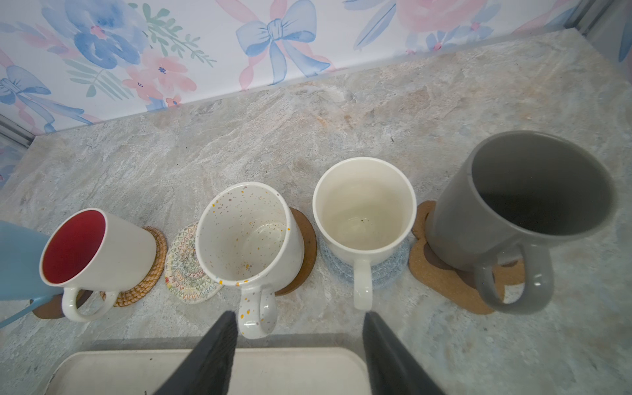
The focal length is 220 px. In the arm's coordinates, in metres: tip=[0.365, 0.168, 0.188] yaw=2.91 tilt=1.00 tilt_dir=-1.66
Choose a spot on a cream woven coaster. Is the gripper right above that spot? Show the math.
Cream woven coaster: pixel (184, 270)
Going straight down, the gripper lands at: (330, 329)
Offset right in the picture ≈ -0.190 m
Offset up in the picture ≈ 0.067 m
Picture right, in the arm's axes = (cos(yaw), sin(yaw)) = (cos(2.91), sin(2.91)) = (-0.973, 0.230)
Picture up, in the arm's axes = (-sin(yaw), cos(yaw)) = (-0.230, -0.973)
Move = offset right * picture right + offset up * picture up = -0.190 * (-0.973, 0.230) + 0.067 * (-0.230, -0.973) = (0.169, -0.109) m
Goal = tip + move = (0.365, 0.168) + (0.169, -0.109) = (0.534, 0.059) m
Distance to move = sqrt(0.169^2 + (-0.109)^2) = 0.201 m
Lined up (within 0.02 m)? 0.201 >= 0.02, so no
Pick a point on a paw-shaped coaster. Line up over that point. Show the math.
Paw-shaped coaster: pixel (441, 280)
Going straight down, the gripper lands at: (330, 329)
Offset right in the picture ≈ 0.122 m
Offset up in the picture ≈ 0.040 m
Picture right, in the arm's axes = (cos(yaw), sin(yaw)) = (cos(2.91), sin(2.91)) = (-0.973, 0.230)
Picture up, in the arm's axes = (-sin(yaw), cos(yaw)) = (-0.230, -0.973)
Move = offset right * picture right + offset up * picture up = 0.122 * (-0.973, 0.230) + 0.040 * (-0.230, -0.973) = (-0.128, -0.011) m
Goal = tip + move = (0.365, 0.168) + (-0.128, -0.011) = (0.237, 0.157) m
Distance to move = sqrt((-0.128)^2 + (-0.011)^2) = 0.128 m
Lined up before moving (within 0.02 m)? 0.128 >= 0.02, so no
